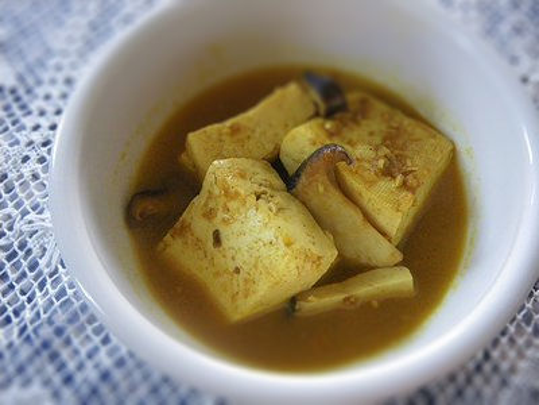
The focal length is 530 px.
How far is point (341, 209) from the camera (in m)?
0.189
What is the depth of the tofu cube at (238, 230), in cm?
19.8
